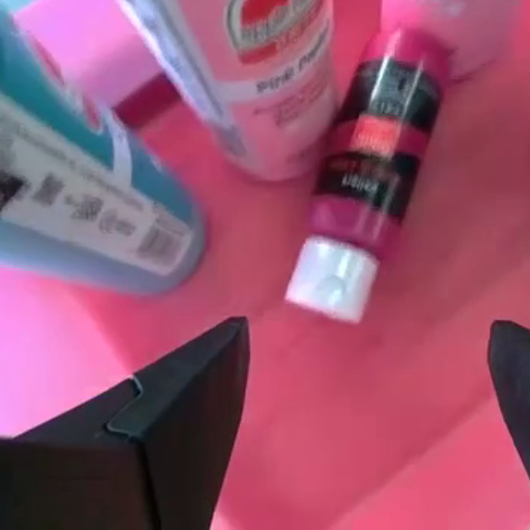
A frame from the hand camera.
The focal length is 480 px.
Q1. Which way, right or left, should the tiny blue bottle at (x=3, y=174) be shifted to be centred horizontally in the image?
A1. Right.

Q2. In which vertical direction within the image would the gripper move toward the tiny blue bottle at (x=3, y=174)?
A2. Up.

